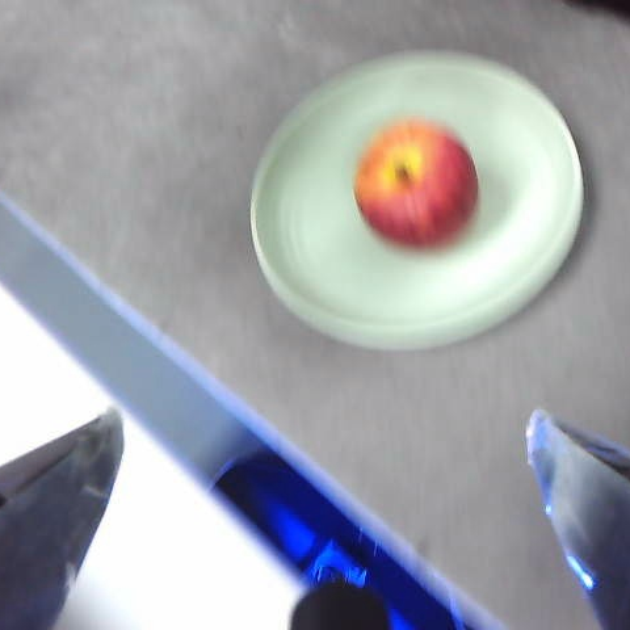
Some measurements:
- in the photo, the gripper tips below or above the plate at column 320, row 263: below
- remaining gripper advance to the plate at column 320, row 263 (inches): 10
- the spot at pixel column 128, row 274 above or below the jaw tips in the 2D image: above
